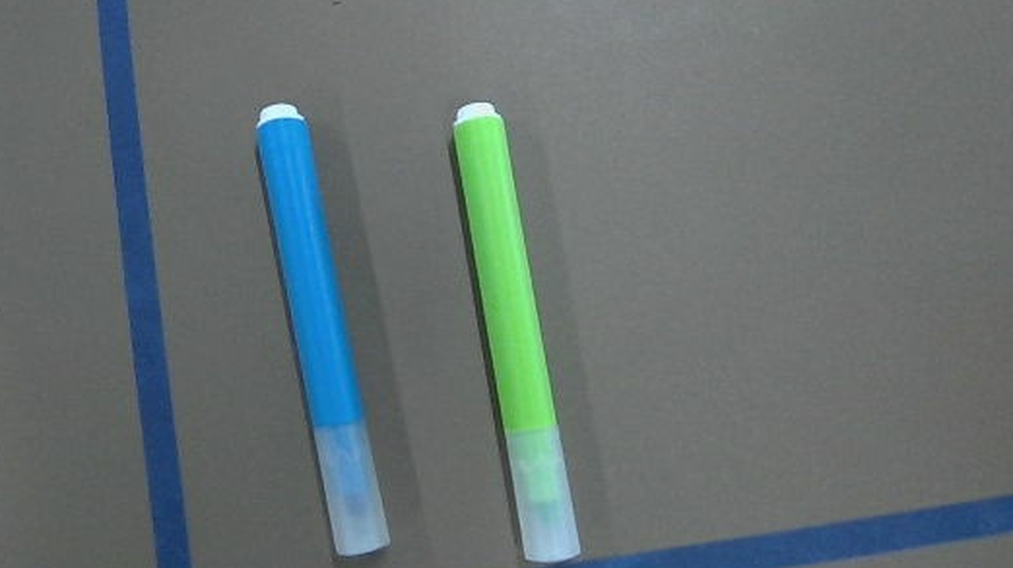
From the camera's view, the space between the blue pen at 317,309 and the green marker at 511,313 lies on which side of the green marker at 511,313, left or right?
left
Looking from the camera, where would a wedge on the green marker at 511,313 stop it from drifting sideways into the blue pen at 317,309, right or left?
left
